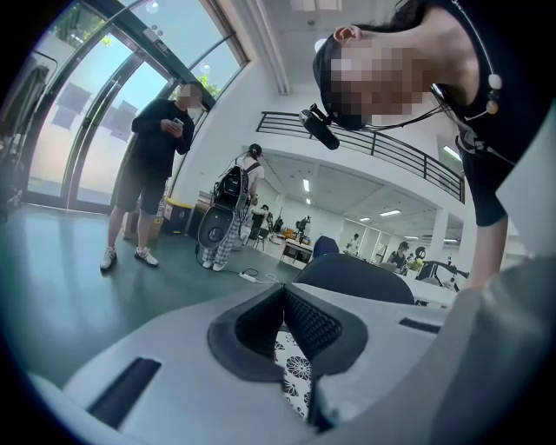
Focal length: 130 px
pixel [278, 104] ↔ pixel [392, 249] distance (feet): 24.2
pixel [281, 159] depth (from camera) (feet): 12.3
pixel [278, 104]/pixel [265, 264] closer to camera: pixel [265, 264]
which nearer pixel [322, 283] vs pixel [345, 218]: pixel [322, 283]
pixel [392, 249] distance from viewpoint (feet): 16.3
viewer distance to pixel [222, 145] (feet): 8.2
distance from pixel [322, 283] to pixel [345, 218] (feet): 19.1
